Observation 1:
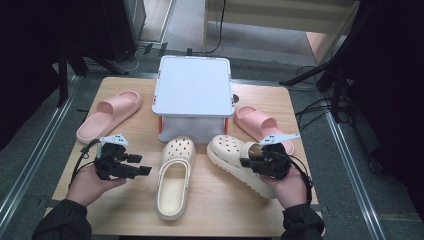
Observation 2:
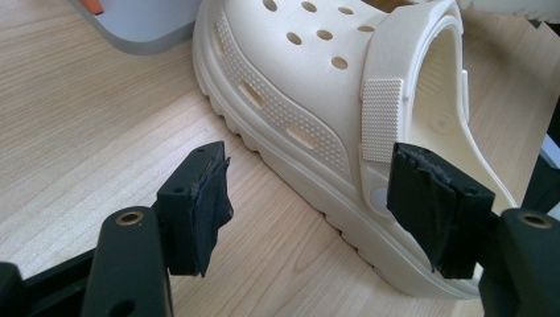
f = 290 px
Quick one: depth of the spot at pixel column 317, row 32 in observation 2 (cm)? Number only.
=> 15.2
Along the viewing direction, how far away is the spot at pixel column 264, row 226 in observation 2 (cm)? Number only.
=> 17.2
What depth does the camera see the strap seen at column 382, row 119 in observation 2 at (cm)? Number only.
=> 12.5
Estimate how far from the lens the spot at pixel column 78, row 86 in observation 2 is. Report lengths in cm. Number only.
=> 16.4
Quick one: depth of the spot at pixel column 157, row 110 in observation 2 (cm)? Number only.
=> 17.5
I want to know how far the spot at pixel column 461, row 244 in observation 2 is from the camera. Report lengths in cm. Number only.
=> 7.0
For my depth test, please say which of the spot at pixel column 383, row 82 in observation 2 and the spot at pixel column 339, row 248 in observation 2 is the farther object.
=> spot at pixel column 339, row 248 in observation 2
